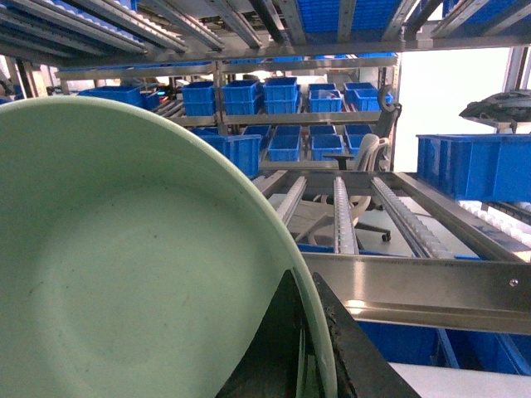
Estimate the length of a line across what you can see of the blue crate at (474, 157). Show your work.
Real size ≈ 17.6 cm
Endpoints: (474, 135), (474, 200)
Size in the image = 200 - 135 = 65 px
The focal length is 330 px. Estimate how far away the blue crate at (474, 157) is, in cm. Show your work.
Depth = focal length * real size / size in the image = 330 * 17.6 / 65 = 89.4 cm
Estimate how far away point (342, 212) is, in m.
0.834
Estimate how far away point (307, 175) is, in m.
1.369
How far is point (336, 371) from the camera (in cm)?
6.7
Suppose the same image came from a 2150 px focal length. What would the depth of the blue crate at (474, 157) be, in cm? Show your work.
Depth = focal length * real size / size in the image = 2150 * 17.6 / 65 = 582.2 cm
